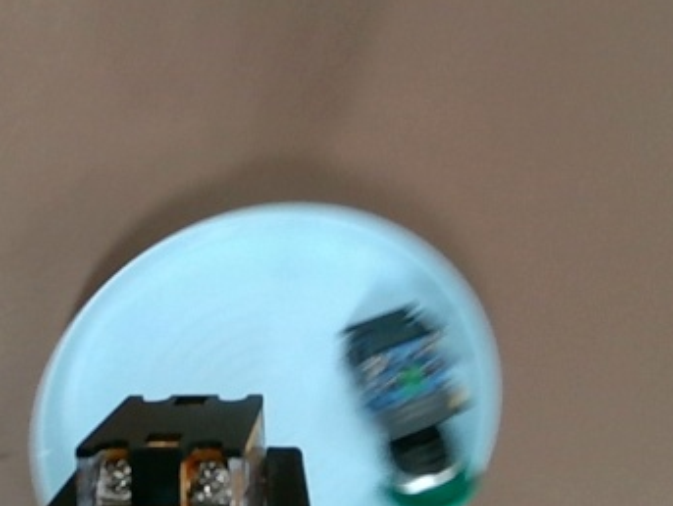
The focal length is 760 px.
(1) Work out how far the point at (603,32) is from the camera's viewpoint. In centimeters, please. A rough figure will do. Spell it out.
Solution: thirty-one centimetres
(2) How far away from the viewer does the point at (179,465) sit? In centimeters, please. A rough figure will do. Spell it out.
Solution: thirteen centimetres
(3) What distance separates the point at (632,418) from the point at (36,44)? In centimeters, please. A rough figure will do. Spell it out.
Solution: thirty-one centimetres
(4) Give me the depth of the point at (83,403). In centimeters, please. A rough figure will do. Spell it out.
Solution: twenty-nine centimetres
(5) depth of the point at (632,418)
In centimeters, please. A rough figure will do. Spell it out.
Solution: thirty-eight centimetres
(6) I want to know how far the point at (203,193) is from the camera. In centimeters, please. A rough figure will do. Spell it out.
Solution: twenty-eight centimetres
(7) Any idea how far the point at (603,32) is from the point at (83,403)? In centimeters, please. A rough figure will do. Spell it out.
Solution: twenty-five centimetres
